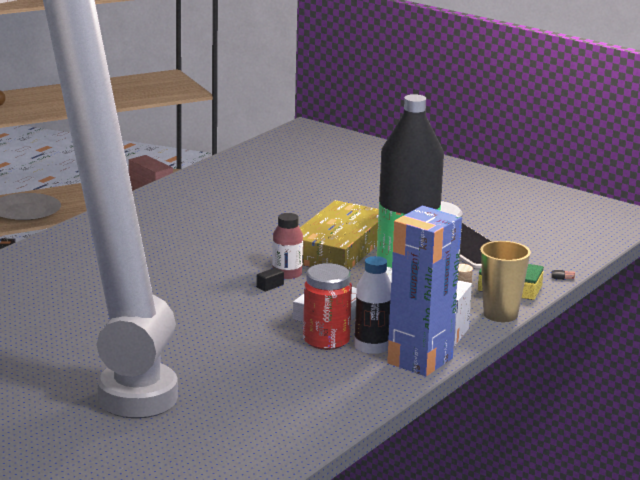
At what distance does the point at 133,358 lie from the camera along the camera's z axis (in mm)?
2236

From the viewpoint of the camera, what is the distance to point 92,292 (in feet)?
8.540

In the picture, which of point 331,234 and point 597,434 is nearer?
point 331,234

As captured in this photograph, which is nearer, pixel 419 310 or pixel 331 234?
pixel 419 310

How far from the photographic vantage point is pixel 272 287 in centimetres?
262.8

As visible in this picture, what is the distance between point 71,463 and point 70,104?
1.414 ft

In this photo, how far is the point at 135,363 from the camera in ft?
7.342

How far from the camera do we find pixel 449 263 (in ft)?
7.750

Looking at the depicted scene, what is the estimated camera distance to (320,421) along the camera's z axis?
2.271 metres

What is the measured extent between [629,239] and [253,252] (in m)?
0.598

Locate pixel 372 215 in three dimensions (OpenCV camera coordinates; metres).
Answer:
(0.082, -0.038, 2.790)

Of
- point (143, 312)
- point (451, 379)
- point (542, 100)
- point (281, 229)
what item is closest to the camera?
point (143, 312)

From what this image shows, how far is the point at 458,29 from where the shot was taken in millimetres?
3067

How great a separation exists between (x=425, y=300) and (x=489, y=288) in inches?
8.22

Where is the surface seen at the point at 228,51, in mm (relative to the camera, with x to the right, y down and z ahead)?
(-272, -561, 5338)

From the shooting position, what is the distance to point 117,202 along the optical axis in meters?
2.179

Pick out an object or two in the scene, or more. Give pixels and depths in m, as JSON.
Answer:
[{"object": "bottle", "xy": [373, 307], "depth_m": 2.421}, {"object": "block", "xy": [270, 279], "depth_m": 2.619}]

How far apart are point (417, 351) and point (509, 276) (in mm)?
210
